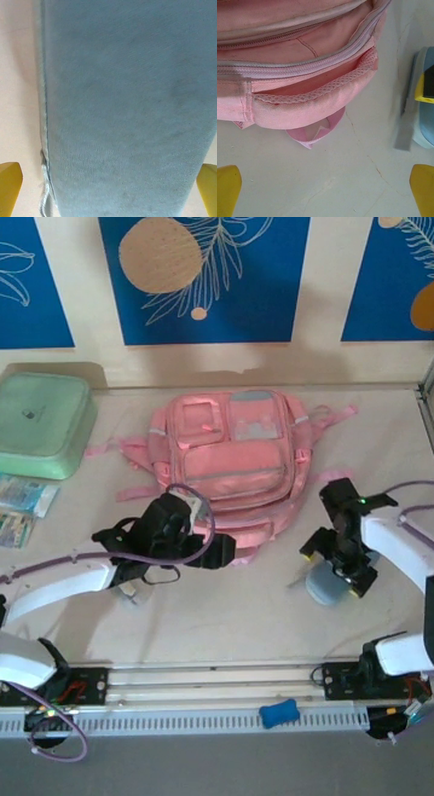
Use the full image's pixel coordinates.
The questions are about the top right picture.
Q1. distance from the spot at x=308, y=105 to the pouch at x=308, y=106? Give it in centimeters.
A1. roughly 0.1 cm

Q2. distance from the spot at x=327, y=110 to the spot at x=233, y=184? Give it in centimeters.
A2. roughly 8.5 cm

Q3. distance from the spot at x=351, y=122 to the spot at x=346, y=80? Give it in centimeters.
A3. roughly 9.4 cm

Q4. distance from the spot at x=340, y=96 to the spot at x=392, y=71? Give it in centimeters.
A4. roughly 18.1 cm

Q5. which of the spot at x=351, y=122 and the spot at x=392, y=71 does the camera see from farther away
A5. The spot at x=392, y=71 sits farther back.

Q6. What's the z-distance of the pouch at x=308, y=106 from the camera? Give it in centimeters.
A6. I'd estimate 13.2 cm.

Q7. From the camera's point of view, is the spot at x=346, y=80 or the spot at x=233, y=184 farther away?
A7. I think the spot at x=346, y=80.

